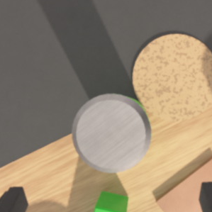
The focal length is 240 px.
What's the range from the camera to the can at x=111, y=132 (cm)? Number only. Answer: 16.0
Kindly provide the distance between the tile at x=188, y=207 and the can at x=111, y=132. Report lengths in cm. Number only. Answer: 18.0
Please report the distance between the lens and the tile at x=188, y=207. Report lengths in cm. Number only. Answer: 27.3
